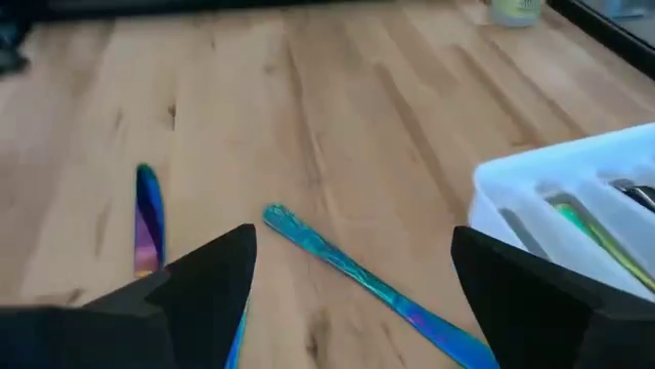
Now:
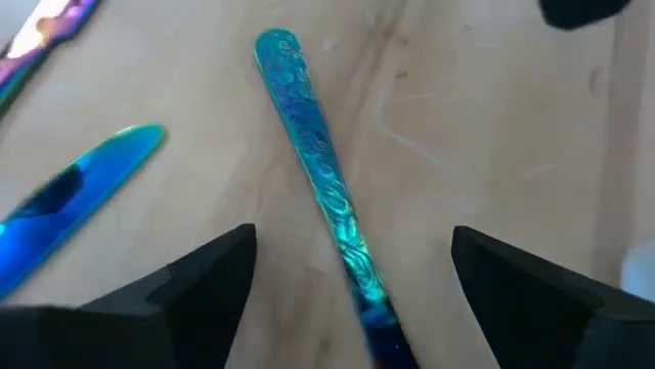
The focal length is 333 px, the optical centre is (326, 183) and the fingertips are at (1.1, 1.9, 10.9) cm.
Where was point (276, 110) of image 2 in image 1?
[296, 241]
